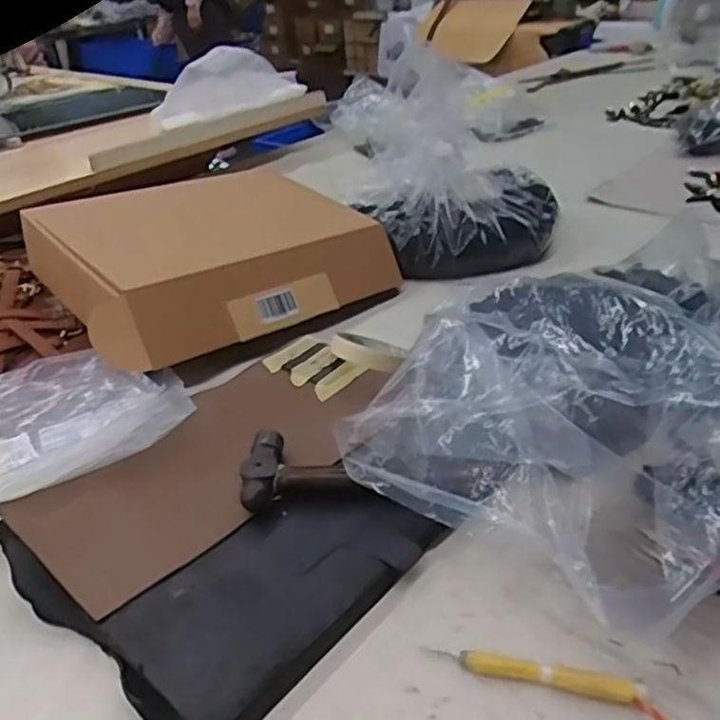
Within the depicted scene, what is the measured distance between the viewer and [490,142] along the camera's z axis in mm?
1681

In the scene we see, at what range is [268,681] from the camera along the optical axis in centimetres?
39.2

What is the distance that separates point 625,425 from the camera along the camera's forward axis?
22.48 inches

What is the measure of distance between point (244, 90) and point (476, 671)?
1.346 m

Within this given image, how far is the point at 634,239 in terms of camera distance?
1.090 meters

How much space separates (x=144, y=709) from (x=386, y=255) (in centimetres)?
63.6

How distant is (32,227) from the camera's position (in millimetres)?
787

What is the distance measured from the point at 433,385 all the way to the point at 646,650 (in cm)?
26.0

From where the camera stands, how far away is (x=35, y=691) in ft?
1.359

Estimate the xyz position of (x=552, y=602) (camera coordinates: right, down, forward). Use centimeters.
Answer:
(12.8, 16.2, 44.9)

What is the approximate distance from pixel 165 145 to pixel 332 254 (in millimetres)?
616

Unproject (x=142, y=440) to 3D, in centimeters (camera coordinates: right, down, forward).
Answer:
(-18.1, 6.7, 56.0)

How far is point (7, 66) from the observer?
1.624 metres

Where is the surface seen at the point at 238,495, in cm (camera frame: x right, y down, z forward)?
(-9.2, 10.3, 51.4)

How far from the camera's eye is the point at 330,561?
1.560ft

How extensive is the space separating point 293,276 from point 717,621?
0.551m

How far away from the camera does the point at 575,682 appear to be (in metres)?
0.393

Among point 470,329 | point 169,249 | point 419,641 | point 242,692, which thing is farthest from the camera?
point 169,249

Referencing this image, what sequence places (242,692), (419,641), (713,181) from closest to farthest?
(242,692) → (419,641) → (713,181)

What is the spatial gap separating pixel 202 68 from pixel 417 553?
1.311 metres

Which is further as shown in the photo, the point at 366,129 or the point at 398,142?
the point at 366,129

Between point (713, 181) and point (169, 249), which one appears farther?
point (713, 181)

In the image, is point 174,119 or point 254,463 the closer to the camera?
point 254,463
